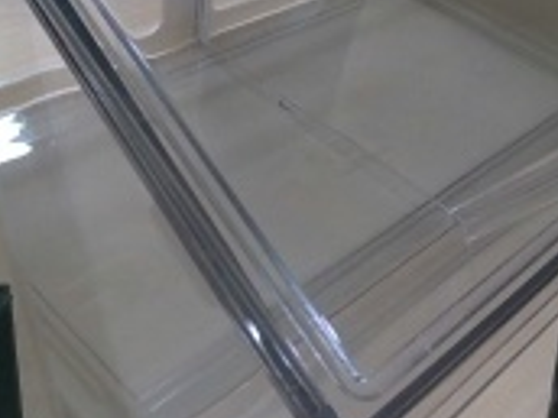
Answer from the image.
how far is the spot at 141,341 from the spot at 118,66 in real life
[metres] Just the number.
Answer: 0.107
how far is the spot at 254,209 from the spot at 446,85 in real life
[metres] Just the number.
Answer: 0.108
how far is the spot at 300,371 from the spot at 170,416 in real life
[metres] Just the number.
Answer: 0.092
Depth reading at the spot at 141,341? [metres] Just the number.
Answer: 0.169
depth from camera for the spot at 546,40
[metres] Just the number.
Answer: 0.313
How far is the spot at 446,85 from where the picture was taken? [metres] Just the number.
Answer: 0.280
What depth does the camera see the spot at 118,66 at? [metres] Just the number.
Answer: 0.076
